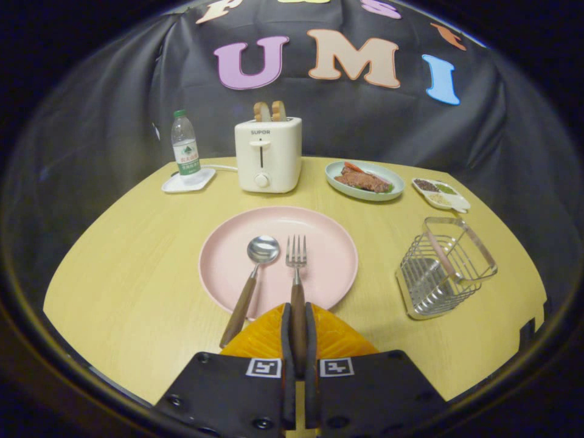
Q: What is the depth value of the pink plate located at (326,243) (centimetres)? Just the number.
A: 28.7
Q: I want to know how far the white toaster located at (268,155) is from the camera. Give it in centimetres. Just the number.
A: 35.9
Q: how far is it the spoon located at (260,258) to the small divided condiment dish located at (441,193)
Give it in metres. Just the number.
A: 0.496
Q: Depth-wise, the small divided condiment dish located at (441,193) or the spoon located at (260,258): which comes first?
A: spoon
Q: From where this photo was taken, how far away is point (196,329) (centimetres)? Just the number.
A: 17.2
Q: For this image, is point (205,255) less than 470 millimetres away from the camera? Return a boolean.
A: true
